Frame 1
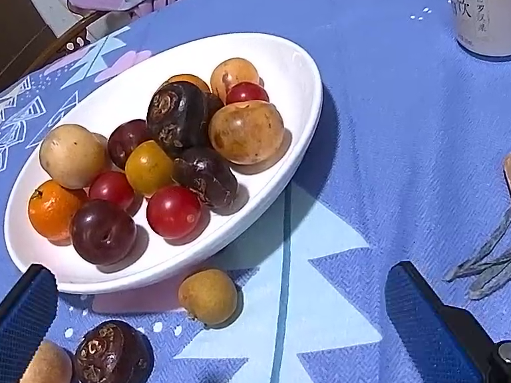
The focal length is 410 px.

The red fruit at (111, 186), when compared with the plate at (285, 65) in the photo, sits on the left.
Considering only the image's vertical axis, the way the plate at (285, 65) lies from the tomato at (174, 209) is up.
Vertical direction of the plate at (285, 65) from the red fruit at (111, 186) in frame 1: up
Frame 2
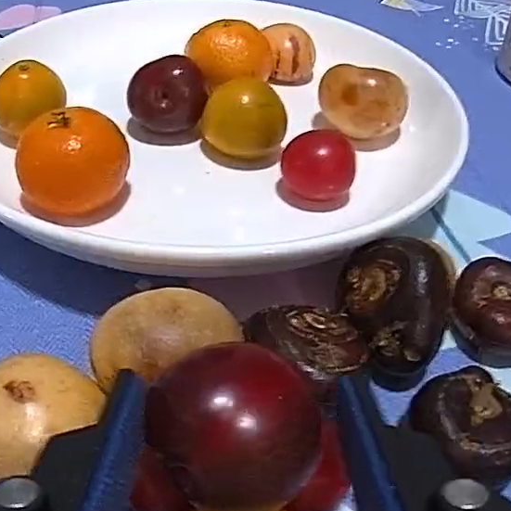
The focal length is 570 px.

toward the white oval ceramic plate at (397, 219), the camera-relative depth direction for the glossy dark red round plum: farther
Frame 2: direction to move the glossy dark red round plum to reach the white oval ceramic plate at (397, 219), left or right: right
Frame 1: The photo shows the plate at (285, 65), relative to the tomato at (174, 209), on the right.
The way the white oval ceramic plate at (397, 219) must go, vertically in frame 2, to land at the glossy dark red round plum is down.
